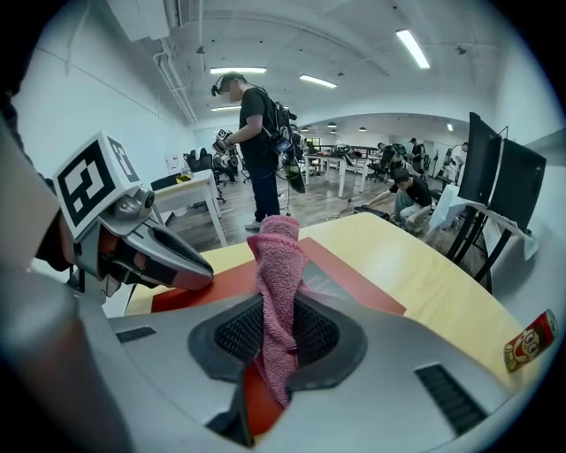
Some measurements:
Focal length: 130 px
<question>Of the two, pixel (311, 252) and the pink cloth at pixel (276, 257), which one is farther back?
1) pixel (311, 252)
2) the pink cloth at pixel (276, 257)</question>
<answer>1)</answer>
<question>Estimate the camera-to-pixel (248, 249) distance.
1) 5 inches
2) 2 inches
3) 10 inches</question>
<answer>3)</answer>
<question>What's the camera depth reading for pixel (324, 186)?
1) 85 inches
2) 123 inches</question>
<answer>2)</answer>
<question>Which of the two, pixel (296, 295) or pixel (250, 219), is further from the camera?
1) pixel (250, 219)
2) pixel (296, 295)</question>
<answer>1)</answer>
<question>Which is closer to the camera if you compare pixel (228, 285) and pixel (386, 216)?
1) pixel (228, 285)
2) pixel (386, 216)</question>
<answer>1)</answer>
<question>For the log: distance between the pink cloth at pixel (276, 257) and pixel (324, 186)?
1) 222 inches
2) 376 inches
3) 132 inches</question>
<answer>3)</answer>
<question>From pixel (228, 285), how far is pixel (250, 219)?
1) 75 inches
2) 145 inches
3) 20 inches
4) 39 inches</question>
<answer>1)</answer>
